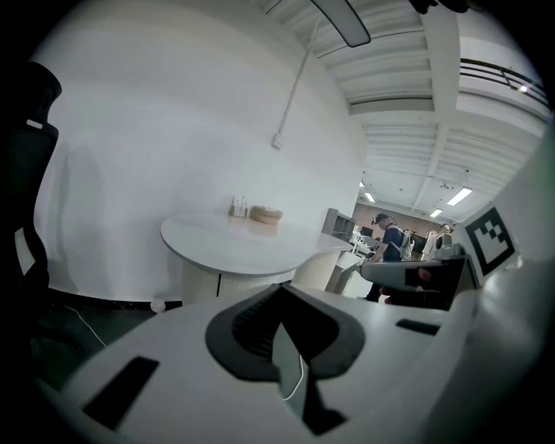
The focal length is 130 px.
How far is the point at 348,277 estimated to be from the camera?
1688 millimetres

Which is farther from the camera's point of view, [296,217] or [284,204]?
[296,217]

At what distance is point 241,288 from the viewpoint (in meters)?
0.351

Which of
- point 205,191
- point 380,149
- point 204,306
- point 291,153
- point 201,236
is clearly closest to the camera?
point 204,306

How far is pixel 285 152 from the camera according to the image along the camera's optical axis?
905 millimetres

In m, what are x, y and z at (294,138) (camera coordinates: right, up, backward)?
(0.130, 0.656, -0.914)

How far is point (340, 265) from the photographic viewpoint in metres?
1.315

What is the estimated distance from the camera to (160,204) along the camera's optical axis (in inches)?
20.89

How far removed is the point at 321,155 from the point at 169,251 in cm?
143.1

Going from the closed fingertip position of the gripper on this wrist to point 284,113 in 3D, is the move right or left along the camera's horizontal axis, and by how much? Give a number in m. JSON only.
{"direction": "right", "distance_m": 0.045}

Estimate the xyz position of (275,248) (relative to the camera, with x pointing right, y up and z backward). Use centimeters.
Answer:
(-0.8, -9.0, -44.3)

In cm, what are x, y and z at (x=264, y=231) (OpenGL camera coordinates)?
(-6.4, -4.4, -64.8)

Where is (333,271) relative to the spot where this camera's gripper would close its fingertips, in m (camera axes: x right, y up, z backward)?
(0.602, -0.491, -1.210)

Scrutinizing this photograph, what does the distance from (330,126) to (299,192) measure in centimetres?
83.5

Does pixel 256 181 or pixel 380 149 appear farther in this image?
pixel 380 149

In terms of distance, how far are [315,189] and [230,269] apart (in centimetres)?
116.3

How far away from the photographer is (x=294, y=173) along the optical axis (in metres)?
1.016

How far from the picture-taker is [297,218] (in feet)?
3.889

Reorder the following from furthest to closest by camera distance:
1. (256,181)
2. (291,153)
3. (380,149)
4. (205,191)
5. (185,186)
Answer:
(380,149) > (291,153) > (256,181) > (205,191) > (185,186)

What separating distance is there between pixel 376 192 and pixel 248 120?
4.988 metres

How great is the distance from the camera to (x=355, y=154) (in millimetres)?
1638

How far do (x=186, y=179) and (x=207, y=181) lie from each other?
116 mm

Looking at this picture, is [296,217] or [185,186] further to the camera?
[296,217]

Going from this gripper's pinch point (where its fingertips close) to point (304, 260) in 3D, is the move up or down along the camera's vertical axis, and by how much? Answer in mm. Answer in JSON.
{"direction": "down", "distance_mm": 68}

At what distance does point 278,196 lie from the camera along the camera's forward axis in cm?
98.3

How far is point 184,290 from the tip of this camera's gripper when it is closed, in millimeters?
482

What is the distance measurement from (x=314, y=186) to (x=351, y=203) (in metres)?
1.081
